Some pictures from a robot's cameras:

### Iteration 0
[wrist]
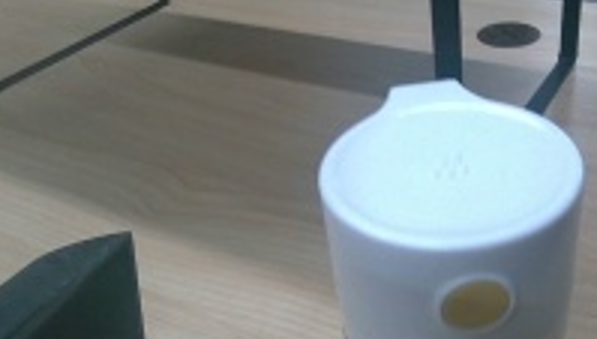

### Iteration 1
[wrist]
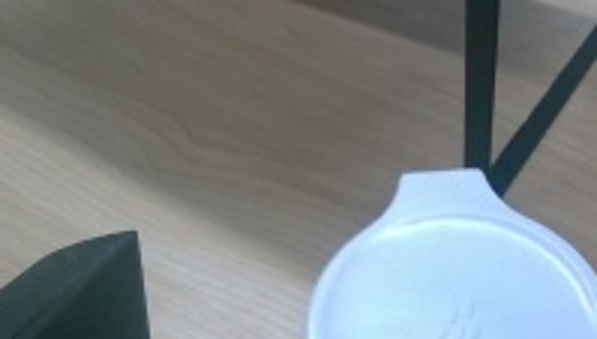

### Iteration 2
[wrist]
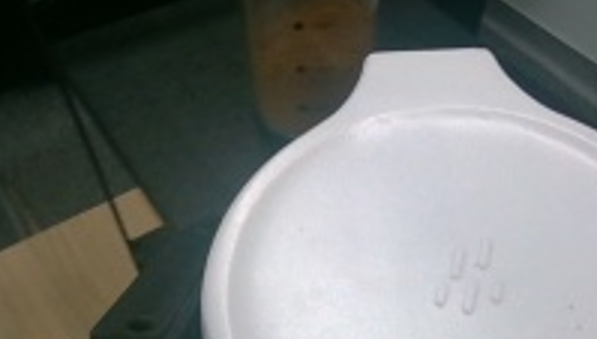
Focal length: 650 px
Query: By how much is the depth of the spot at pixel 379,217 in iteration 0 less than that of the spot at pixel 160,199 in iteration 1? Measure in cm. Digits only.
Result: 22.4
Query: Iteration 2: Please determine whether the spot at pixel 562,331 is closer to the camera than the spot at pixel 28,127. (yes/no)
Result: Yes
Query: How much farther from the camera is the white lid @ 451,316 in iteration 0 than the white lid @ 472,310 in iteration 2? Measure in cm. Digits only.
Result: 7.7
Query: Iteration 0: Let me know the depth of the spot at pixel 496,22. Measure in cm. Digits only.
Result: 57.8
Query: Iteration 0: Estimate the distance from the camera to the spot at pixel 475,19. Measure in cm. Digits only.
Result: 58.9
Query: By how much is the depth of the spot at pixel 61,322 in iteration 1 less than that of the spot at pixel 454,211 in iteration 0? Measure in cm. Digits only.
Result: 7.3
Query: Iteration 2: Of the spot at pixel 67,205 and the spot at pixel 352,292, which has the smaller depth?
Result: spot at pixel 352,292
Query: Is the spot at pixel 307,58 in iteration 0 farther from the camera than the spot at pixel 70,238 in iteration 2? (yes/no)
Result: No
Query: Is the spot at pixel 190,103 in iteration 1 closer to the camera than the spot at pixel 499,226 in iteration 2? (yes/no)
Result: No
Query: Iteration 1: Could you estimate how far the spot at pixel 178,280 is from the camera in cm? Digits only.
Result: 33.5
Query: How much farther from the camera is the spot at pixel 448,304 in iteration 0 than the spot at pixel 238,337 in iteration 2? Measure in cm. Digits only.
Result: 7.4
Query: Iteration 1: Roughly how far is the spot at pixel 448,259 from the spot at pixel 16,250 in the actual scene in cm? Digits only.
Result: 28.3
